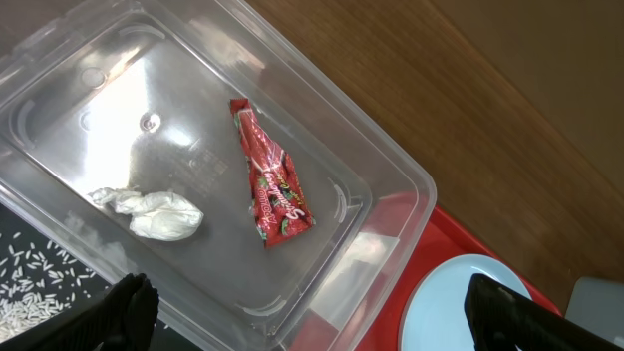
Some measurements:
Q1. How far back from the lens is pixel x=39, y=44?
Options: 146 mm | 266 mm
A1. 266 mm

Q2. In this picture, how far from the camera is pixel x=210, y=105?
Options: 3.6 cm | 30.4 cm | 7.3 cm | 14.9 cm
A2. 30.4 cm

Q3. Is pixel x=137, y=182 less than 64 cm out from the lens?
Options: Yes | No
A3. Yes

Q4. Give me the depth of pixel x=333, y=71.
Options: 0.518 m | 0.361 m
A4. 0.361 m

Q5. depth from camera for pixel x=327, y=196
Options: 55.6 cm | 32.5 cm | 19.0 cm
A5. 32.5 cm

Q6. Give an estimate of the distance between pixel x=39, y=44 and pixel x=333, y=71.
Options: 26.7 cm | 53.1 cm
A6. 26.7 cm

